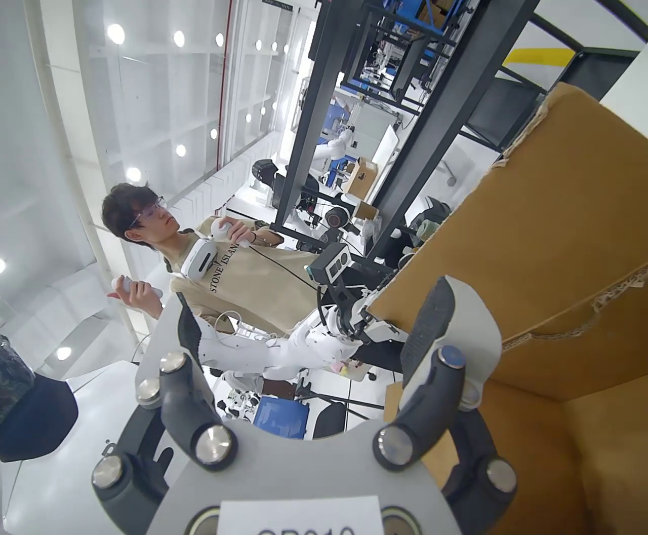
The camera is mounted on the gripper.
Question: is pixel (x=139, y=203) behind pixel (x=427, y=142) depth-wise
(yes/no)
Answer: yes

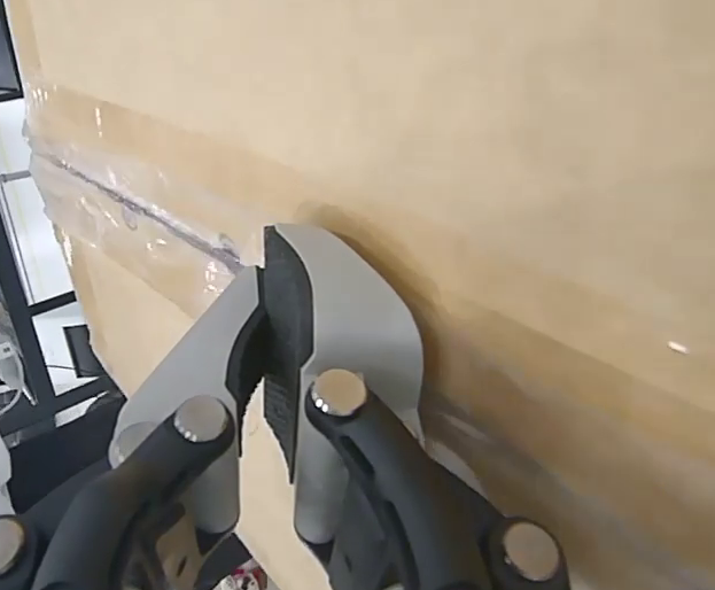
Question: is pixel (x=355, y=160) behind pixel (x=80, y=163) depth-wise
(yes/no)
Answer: no

